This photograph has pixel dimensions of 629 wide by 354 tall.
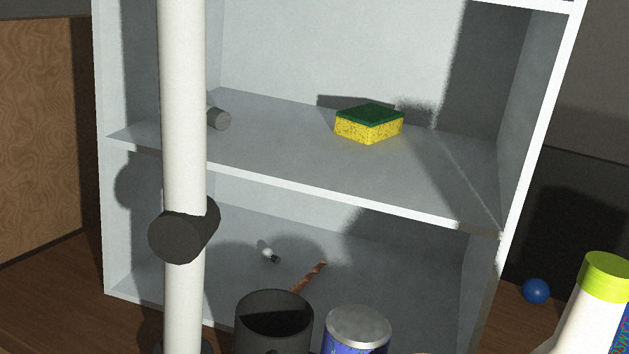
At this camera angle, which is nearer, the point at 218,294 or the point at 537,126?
the point at 537,126

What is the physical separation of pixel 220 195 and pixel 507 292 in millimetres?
510

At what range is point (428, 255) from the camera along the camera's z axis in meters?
0.869

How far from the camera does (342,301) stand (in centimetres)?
72.5

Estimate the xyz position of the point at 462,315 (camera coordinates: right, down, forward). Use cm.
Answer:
(19.3, 18.0, 67.8)

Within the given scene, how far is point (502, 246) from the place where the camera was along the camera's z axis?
0.511 metres

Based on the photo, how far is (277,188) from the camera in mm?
908

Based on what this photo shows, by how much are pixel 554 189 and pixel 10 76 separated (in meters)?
0.942

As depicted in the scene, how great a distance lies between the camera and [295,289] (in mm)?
718

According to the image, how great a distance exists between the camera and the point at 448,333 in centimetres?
69.0

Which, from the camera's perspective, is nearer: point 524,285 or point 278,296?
point 278,296

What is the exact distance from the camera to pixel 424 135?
0.758m

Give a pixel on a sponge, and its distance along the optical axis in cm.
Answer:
(368, 123), 67.6 cm

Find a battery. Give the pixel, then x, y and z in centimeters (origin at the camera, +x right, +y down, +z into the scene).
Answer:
(217, 118), at (-12.1, -7.4, 65.7)

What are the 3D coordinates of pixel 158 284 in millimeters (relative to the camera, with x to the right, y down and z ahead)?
(-212, 145, 710)

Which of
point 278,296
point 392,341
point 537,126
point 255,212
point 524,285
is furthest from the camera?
point 255,212

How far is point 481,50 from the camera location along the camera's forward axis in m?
0.735

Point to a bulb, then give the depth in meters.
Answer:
[269,256], 0.784 meters

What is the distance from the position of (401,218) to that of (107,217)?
45.4 centimetres

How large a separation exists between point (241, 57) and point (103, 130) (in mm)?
305
